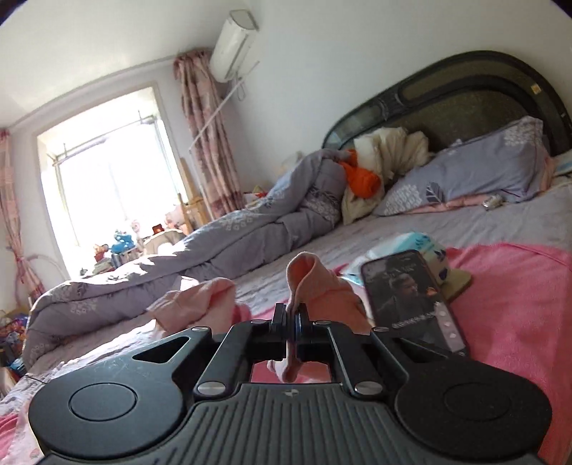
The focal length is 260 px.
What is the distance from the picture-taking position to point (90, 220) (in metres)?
2.124

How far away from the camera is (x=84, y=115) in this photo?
1.918 meters

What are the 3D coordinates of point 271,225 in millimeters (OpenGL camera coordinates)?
(-77, 77, -999)

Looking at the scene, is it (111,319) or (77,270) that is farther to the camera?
(77,270)

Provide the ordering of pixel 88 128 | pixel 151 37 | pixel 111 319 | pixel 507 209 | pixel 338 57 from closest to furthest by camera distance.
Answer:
pixel 507 209 → pixel 111 319 → pixel 338 57 → pixel 151 37 → pixel 88 128

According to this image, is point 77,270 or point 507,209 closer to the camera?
point 507,209

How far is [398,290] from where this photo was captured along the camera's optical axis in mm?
226

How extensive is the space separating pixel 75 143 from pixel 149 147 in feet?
3.097

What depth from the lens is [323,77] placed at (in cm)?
144.5

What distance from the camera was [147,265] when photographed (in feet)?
3.033

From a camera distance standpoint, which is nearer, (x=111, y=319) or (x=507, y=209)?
(x=507, y=209)

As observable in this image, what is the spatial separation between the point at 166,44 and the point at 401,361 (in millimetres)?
3054

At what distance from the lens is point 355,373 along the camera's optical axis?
0.062m

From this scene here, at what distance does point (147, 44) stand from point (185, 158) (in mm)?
1319

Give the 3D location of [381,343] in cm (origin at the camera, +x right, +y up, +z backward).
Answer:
(2.8, -3.0, -7.6)

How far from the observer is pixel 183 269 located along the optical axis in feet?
3.072

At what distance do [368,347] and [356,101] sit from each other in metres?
1.555

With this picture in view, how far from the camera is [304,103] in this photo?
68.83 inches

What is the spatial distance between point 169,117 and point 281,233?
2103mm

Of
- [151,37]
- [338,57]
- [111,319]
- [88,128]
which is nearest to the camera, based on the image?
[111,319]

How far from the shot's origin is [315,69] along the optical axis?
4.831 ft

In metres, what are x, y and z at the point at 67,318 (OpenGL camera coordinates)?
(-0.937, -0.302, -0.788)

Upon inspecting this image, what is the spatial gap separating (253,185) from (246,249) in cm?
153.9
